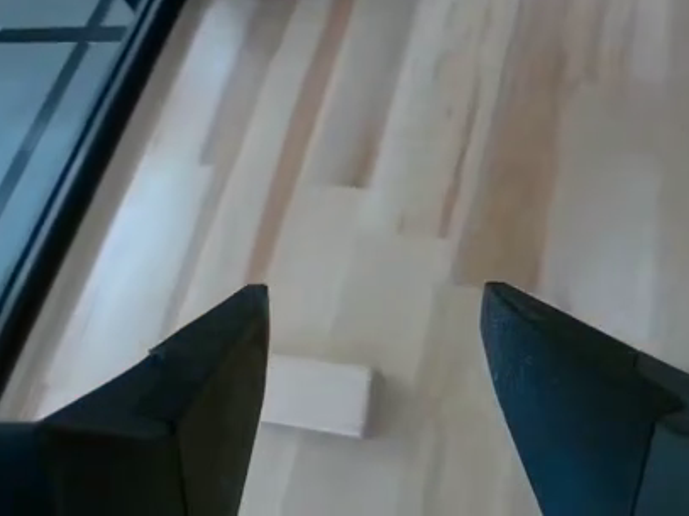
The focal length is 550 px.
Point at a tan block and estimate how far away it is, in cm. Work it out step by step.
Location: (315, 398)
Edge pixels: (314, 431), (328, 361)
Size in the image = √((328 − 314)² + (431 − 361)²) = 71 px
Actual size ≈ 3.0 cm
Depth = focal length × actual size / size in the image = 550 × 3.0 / 71 = 23.2 cm
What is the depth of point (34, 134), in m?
1.782
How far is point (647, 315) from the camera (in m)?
0.222
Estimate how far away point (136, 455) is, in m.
0.048
